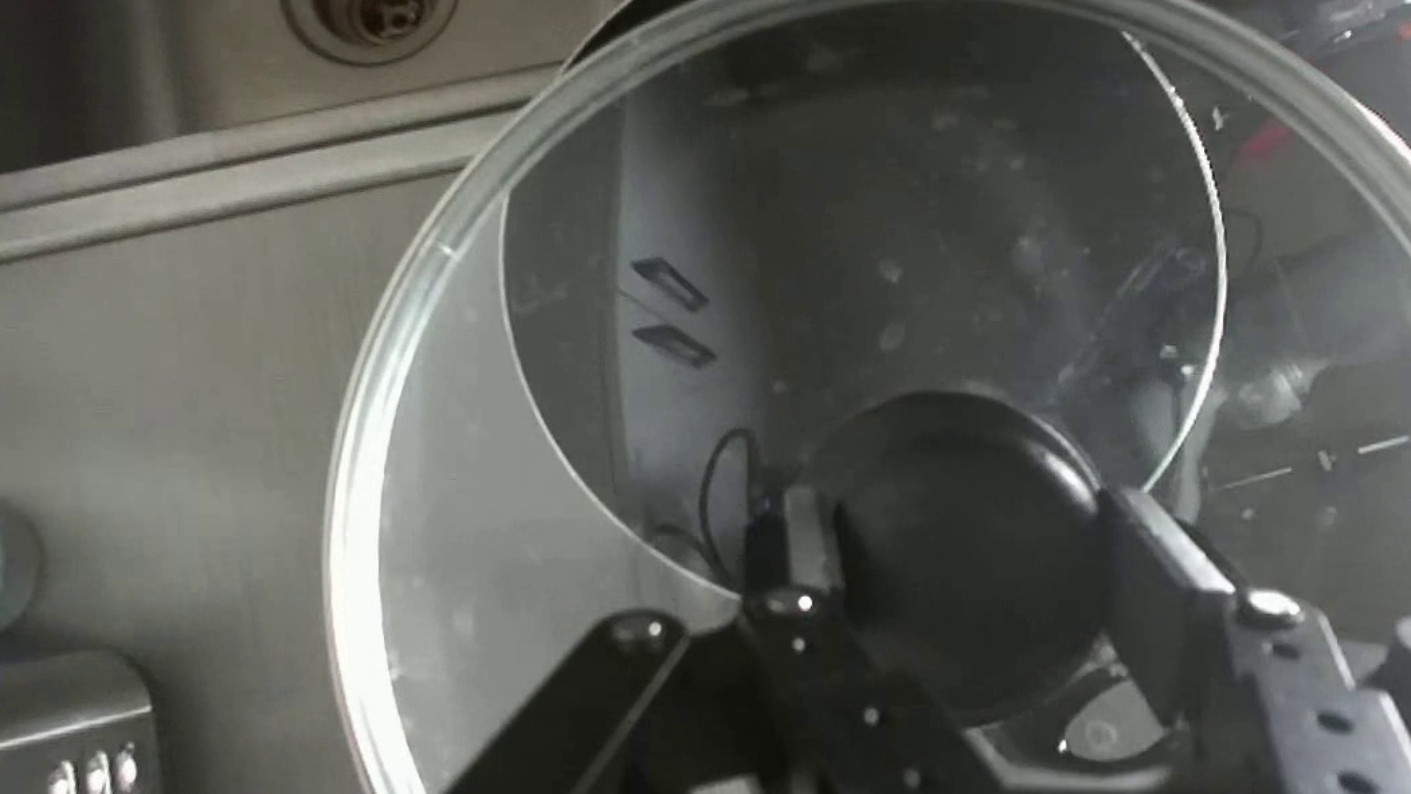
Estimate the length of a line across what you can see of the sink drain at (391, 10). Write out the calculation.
Real size ≈ 11.0 cm
Edges: (286, 10), (453, 10)
Apparent size = 453 - 286 = 167 px
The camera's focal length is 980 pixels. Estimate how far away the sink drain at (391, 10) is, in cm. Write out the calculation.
Depth = focal length × real size / apparent size = 980 × 11.0 / 167 = 64.6 cm
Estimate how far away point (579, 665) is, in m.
0.113
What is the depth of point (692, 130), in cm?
22.3
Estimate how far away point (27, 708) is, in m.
0.329
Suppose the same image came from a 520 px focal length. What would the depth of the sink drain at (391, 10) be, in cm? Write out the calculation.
Depth = focal length × real size / apparent size = 520 × 11.0 / 167 = 34.3 cm
